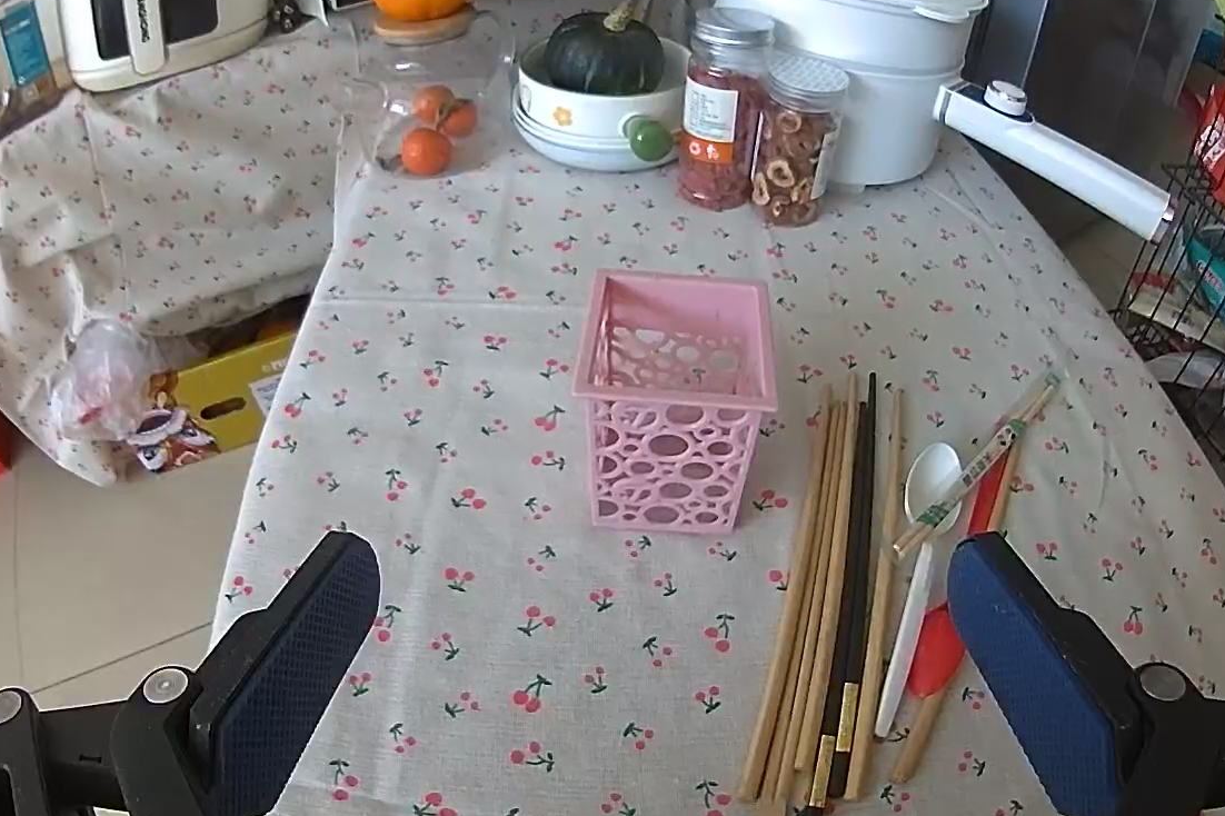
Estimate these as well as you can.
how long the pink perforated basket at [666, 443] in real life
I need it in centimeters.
11.9
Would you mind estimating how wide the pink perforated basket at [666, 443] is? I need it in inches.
2.9
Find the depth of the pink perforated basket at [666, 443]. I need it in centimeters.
27.7
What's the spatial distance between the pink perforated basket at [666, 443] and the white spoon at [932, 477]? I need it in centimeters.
16.6
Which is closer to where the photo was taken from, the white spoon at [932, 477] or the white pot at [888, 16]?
white spoon
